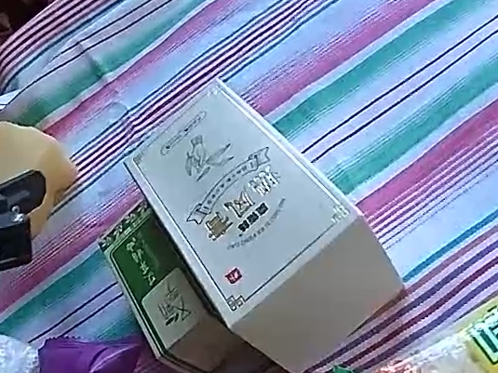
> Where along the depth axis is the white box at (290, 266), counting from the camera? (in millimetres) Roughly is fine. Leave out the unit.
164
> Test: the white box at (290, 266) width greater than 20 mm? Return a boolean.
True
> Actual length of the white box at (290, 266), please. (in millimetres) Roughly is fine. Leave out the unit.
105
